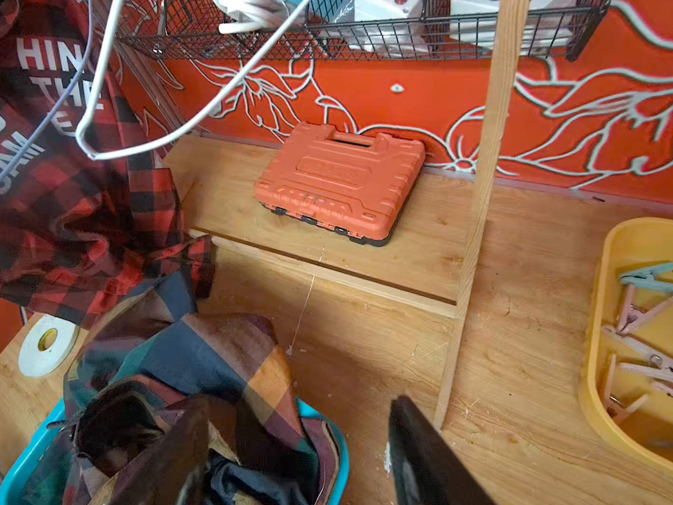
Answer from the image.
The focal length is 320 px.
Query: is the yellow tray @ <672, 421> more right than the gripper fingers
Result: Yes.
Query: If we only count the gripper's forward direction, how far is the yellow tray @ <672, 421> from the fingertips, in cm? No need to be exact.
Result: The yellow tray @ <672, 421> is 14 centimetres ahead.
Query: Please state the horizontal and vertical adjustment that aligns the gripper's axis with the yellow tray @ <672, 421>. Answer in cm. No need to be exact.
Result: Move 36 centimetres right and 21 centimetres down.
